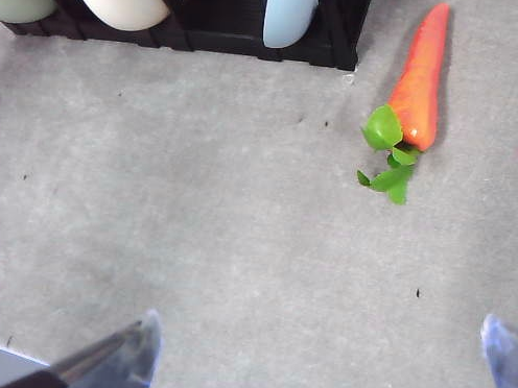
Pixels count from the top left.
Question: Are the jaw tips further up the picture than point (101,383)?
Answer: Yes.

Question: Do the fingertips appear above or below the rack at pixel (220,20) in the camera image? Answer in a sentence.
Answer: In the camera image, the fingertips are below the rack at pixel (220,20).

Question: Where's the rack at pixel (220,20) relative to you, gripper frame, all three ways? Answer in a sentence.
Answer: The move is 97 millimeters to the left, 102 millimeters up and 372 millimeters forward.

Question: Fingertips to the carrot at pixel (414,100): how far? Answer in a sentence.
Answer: The carrot at pixel (414,100) is 263 millimeters away.

